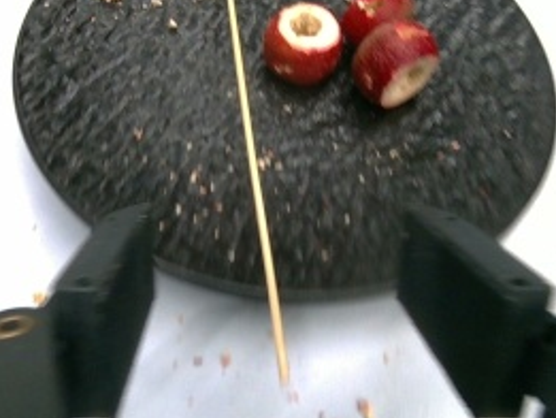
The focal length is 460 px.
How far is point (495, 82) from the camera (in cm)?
18.3
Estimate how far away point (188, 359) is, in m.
0.148
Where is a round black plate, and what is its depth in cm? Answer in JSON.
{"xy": [126, 84], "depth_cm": 18.0}
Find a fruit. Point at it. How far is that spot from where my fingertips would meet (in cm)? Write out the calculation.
Where the fingertips would meet: at (267, 242), depth ≈ 11.4 cm
Fruit: at (301, 39), depth ≈ 17.5 cm
Forward = object depth − fingertip depth = 17.5 − 11.4 = 6.1 cm
Right of the fingertips ≈ 1.8 cm
Down from the fingertips ≈ -7.3 cm
Straight-line distance = √(forward² + right² + down²) = √(6.1² + 1.8² + (-7.3)²) = 9.7 cm
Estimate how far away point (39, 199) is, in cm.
17.1
